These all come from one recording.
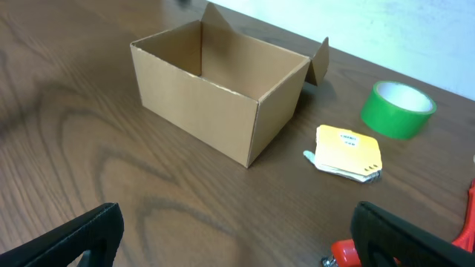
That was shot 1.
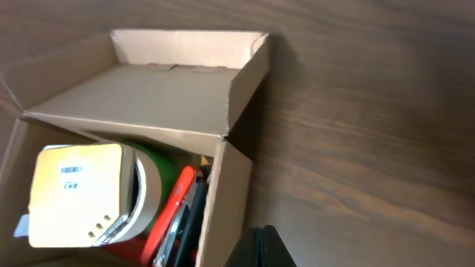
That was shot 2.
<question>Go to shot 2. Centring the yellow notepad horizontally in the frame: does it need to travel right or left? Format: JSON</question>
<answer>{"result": "right"}</answer>
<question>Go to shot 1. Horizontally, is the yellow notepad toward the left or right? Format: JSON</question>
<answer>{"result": "right"}</answer>
